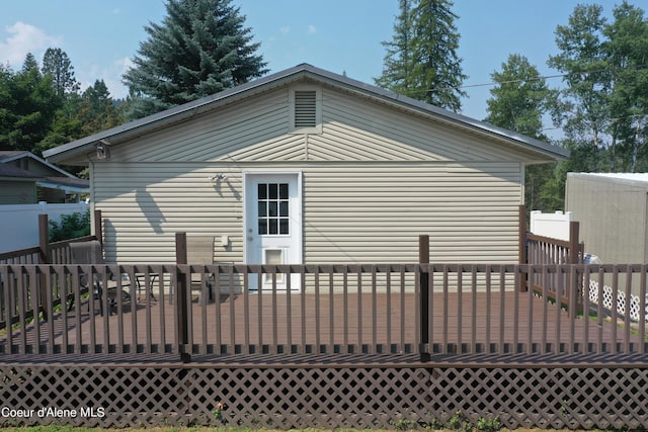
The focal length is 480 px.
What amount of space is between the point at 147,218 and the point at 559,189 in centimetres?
2960

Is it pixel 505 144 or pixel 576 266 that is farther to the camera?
pixel 505 144

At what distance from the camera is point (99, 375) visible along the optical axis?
13.1 ft

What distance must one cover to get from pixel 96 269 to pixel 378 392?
8.52 feet

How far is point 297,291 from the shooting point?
716 cm

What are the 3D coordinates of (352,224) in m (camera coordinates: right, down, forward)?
(0.43, 0.12, 7.25)

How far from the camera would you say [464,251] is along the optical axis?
7.30 metres

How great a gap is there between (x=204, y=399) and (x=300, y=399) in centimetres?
90

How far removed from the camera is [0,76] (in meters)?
32.7

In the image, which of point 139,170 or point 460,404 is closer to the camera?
point 460,404

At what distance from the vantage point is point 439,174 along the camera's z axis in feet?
23.7

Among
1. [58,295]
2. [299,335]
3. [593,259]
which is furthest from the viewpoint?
[593,259]

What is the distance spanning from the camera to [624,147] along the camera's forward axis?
2986 cm

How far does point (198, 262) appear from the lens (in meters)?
7.04

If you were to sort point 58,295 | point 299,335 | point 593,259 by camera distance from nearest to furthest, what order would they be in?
point 299,335 → point 58,295 → point 593,259

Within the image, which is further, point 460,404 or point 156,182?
point 156,182

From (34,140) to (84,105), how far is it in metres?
21.8

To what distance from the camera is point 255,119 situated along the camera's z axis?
708 centimetres

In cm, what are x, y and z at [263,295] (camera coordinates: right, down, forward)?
(-83, 110, 669)

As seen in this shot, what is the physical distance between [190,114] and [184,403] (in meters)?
4.27

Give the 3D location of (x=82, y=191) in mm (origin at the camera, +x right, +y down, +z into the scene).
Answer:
(-12074, -1215, 24219)

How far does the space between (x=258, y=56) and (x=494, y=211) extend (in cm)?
1578

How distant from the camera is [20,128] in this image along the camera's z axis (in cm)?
3141
